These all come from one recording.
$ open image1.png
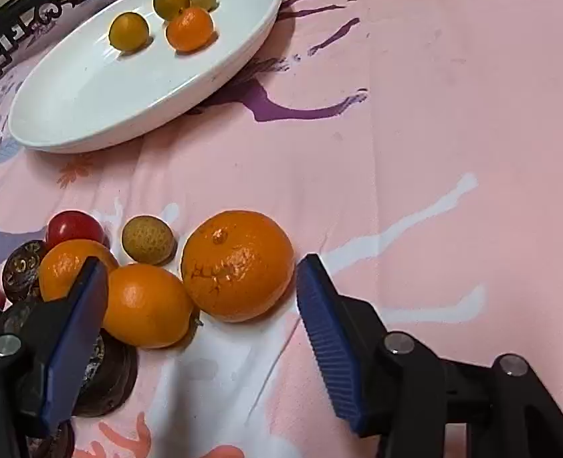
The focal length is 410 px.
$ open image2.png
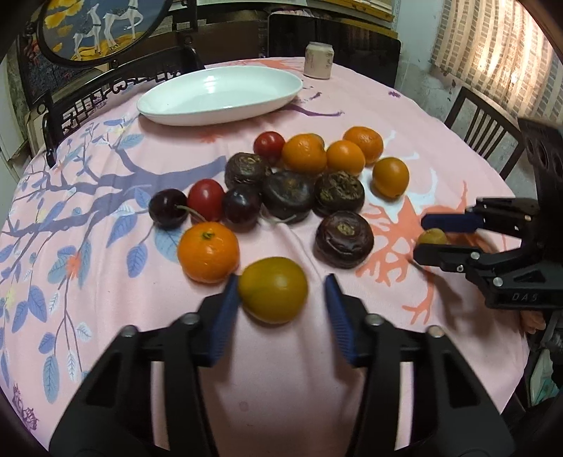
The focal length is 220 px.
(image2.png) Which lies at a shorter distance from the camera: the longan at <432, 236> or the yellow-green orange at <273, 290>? the yellow-green orange
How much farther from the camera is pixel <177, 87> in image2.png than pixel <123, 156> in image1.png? 52 mm
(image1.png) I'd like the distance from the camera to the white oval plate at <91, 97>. approximately 311 mm
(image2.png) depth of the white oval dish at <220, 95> approximately 300 mm
